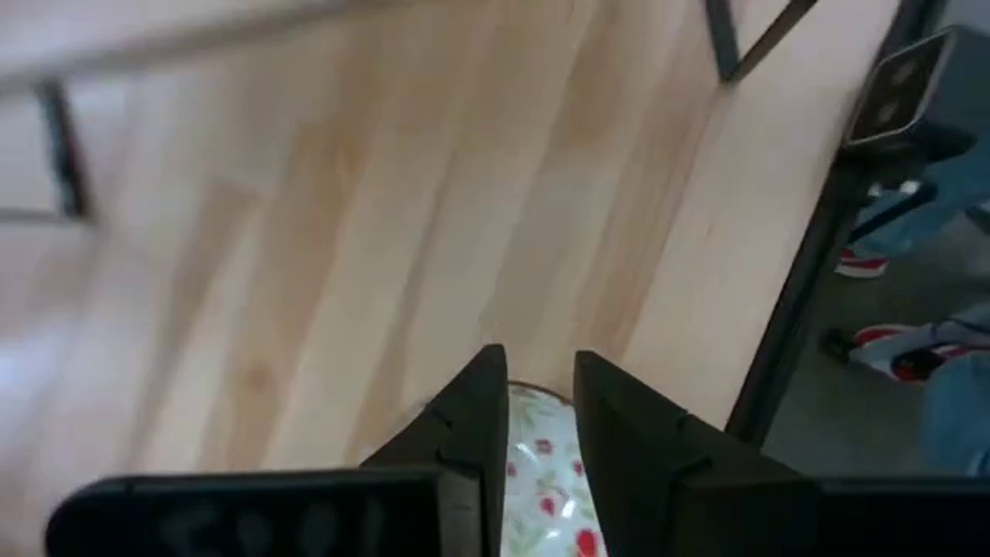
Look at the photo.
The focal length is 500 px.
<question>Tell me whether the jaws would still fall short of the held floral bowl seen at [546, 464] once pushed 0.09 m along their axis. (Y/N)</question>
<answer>Y.</answer>
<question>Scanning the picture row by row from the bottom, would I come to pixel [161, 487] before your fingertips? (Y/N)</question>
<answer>Y.</answer>
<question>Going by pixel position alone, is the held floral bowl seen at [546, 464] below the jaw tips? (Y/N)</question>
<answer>Y.</answer>
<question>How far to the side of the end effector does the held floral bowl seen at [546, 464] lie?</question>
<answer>Right 1.4 cm.</answer>
